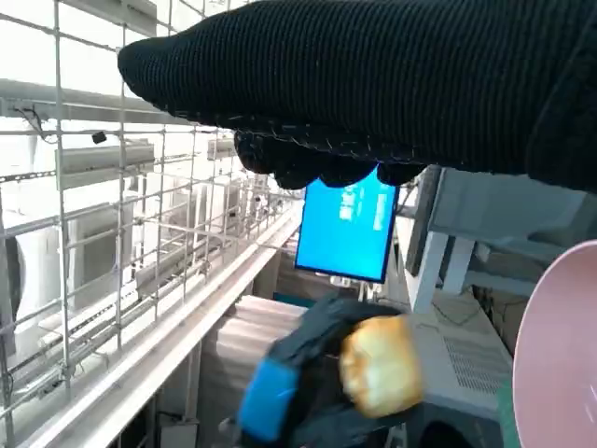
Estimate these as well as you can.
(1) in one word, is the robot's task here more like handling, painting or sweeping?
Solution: handling
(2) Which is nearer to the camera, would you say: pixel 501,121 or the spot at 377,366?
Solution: pixel 501,121
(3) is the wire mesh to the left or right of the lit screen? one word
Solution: left
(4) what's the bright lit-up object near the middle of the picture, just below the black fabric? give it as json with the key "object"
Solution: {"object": "screen"}
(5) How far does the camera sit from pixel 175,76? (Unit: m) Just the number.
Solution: 0.067
